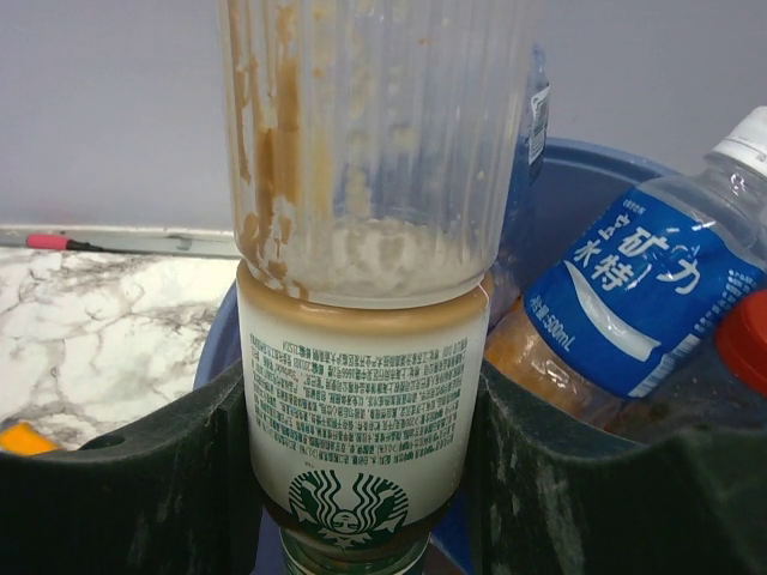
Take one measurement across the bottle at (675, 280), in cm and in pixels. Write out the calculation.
Real size: about 5.8 cm
Edge pixels: (606, 212), (718, 322)
Size in pixels = sqrt((718 - 606)^2 + (322 - 212)^2) = 157 px
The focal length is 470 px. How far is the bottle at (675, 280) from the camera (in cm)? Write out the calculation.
Distance = focal length * real size / size in pixels = 470 * 5.8 / 157 = 17.4 cm
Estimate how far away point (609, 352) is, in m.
0.18
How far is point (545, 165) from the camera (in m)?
0.23
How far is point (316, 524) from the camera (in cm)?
9.1
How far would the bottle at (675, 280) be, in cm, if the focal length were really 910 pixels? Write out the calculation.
Distance = focal length * real size / size in pixels = 910 * 5.8 / 157 = 33.6 cm
